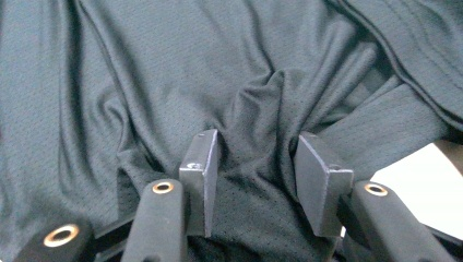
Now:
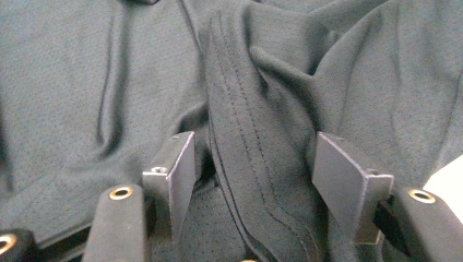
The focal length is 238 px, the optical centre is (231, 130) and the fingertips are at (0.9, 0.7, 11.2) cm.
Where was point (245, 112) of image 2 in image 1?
[160, 91]
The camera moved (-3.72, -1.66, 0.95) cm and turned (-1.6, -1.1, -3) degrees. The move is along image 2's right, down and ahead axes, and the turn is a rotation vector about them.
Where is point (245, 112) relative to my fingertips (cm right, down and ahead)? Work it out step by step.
Same point in image 1: (160, 91)
Lens distortion: small
With the camera's turn undone = (160, 91) rotated by (1.6, 1.1, 3) degrees = (167, 81)
Disparity in x = 167 - 245 = -78 px
Pixels from centre = 167 - 231 = -64 px
Depth = (focal length × move right - pixels from centre × move ahead) / disparity = (238 × (-3.72) - (-64) × 0.95) / (-78) = (-885.36 - (-60.8)) / (-78) = -824.56 / (-78) = 10.6 cm
Right of the camera = (x - centre x) × depth / focal length = (245 - 231) × 10.6 / 238 = 0.6 cm
Down from the camera = (y - centre y) × depth / focal length = (112 - 130) × 10.6 / 238 = -0.8 cm
Offset = (right, down, depth) - fingertips = (0.6, -0.8, 10.6) - (0.9, 0.7, 11.2) = (-0.3, -1.5, -0.6) cm
Would closing now pinch that exact spot? maybe
